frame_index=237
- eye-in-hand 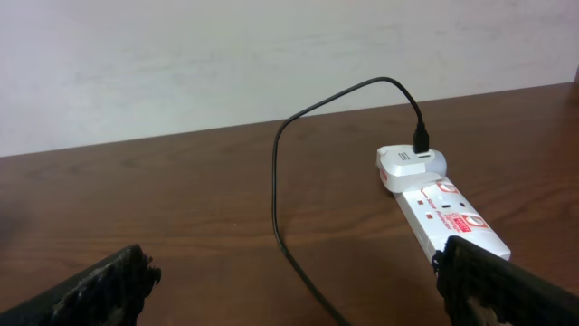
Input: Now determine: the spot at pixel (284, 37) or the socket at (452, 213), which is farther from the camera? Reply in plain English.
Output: The spot at pixel (284, 37) is the farther one.
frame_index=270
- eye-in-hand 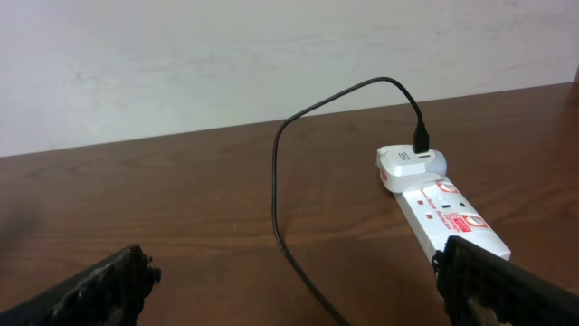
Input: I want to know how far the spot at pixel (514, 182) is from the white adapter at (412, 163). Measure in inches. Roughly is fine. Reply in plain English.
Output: Estimated: 6 inches.
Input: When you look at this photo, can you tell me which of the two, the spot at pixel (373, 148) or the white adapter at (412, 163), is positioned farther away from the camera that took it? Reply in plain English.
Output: That's the spot at pixel (373, 148).
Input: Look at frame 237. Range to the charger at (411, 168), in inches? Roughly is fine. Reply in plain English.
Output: 13 inches.
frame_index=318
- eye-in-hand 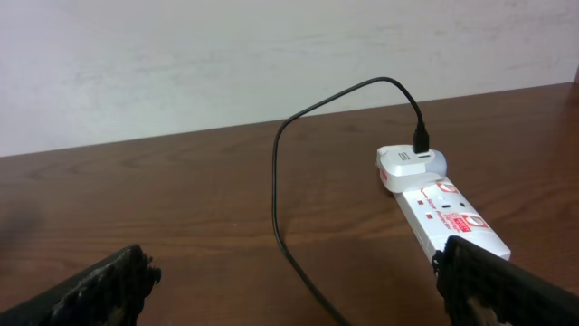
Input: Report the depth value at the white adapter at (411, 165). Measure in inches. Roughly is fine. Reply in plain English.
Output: I'd say 13 inches.
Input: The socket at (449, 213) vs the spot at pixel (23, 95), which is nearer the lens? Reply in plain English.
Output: The socket at (449, 213) is nearer.
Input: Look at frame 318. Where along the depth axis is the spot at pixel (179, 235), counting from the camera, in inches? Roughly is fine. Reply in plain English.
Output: Looks like 14 inches.
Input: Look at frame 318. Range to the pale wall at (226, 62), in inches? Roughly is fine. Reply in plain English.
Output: It's about 22 inches away.
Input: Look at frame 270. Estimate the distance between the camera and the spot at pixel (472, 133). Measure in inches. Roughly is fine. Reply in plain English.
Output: The spot at pixel (472, 133) sits about 18 inches away.
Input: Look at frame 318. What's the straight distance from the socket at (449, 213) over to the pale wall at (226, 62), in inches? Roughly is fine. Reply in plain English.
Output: Roughly 18 inches.
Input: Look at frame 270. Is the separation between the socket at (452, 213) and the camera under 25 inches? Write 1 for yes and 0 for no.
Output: 1
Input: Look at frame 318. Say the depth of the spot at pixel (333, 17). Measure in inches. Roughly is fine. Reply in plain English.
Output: Approximately 21 inches.
